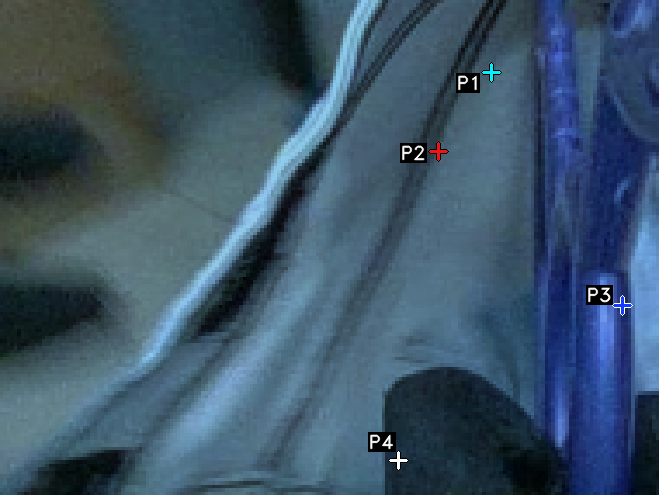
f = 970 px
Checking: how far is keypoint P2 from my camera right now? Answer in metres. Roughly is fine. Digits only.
0.15

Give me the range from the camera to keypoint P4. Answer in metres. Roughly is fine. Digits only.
0.08

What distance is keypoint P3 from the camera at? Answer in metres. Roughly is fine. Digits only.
0.08

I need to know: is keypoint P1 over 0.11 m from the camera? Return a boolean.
true

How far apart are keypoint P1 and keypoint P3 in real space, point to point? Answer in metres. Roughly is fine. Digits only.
0.07

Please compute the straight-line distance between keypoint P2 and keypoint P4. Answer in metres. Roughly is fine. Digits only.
0.08

